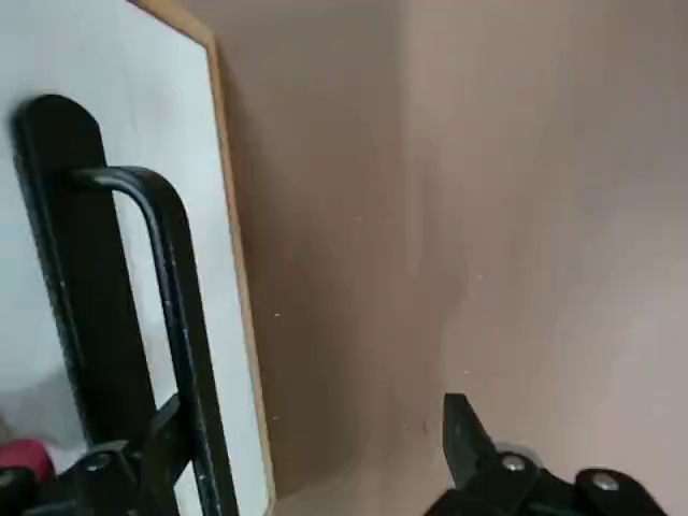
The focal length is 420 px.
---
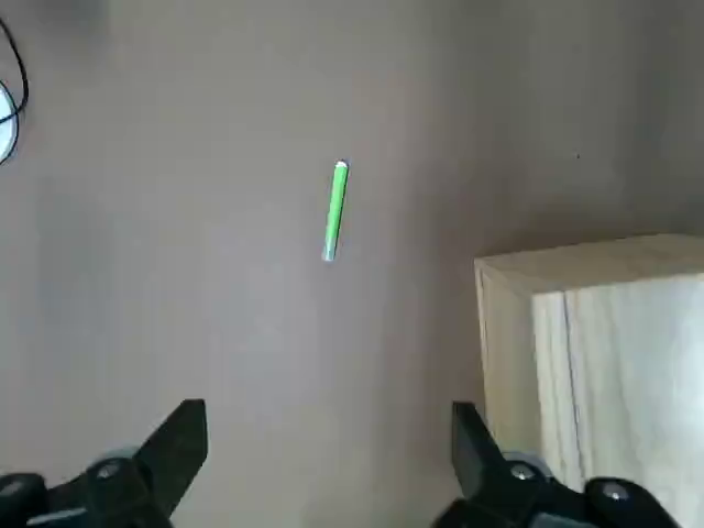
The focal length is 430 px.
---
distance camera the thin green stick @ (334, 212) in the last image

The camera is separated from the thin green stick @ (334, 212) in the last image by 57.5 cm.

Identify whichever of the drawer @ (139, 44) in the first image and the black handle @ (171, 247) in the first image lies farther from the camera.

Of the two, the drawer @ (139, 44) in the first image and the black handle @ (171, 247) in the first image, the farther is the drawer.

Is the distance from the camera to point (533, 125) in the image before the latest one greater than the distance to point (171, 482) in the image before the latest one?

yes

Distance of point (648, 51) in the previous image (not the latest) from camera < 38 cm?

yes

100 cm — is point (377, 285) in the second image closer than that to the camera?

yes

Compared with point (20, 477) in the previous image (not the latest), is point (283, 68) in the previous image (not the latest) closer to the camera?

no

